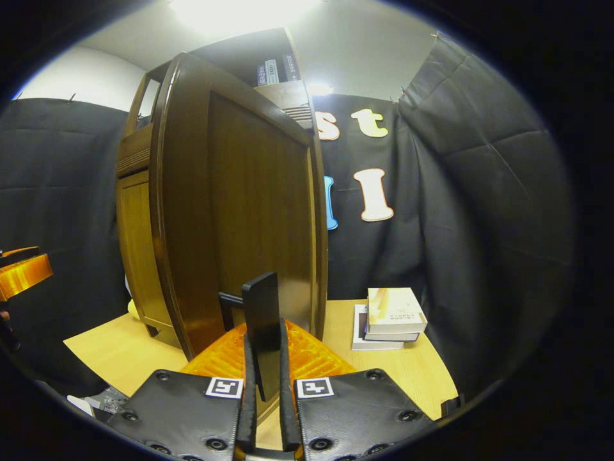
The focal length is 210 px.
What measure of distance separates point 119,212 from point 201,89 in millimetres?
539

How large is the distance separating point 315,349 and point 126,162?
2.069 feet

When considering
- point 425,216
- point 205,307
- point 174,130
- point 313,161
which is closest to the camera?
point 174,130

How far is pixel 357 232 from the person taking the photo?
1051mm

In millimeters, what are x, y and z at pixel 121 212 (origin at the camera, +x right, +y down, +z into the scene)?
(-504, -64, 395)

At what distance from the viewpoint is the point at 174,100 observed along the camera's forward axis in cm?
8.6

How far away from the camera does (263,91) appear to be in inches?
13.05

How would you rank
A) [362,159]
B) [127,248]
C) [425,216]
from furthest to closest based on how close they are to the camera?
[362,159] > [425,216] > [127,248]

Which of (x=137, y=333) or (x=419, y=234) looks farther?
(x=419, y=234)

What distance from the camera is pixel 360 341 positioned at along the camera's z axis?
1.630 ft

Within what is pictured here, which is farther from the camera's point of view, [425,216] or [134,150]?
[425,216]

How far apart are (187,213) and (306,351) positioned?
115 millimetres

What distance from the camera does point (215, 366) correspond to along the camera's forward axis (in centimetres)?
7.1

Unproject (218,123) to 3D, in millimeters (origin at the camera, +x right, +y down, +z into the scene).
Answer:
(-64, -96, 129)

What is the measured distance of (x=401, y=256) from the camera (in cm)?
101.6

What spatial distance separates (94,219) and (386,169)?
5.499 ft

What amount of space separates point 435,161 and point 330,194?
0.603m

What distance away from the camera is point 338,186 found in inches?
41.74

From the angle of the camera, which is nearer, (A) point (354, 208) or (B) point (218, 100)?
(B) point (218, 100)

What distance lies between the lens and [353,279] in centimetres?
104.6

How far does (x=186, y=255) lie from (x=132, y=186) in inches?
19.09

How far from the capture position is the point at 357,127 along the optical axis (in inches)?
43.14

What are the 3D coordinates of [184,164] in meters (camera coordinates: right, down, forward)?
(-0.074, -0.048, 0.105)
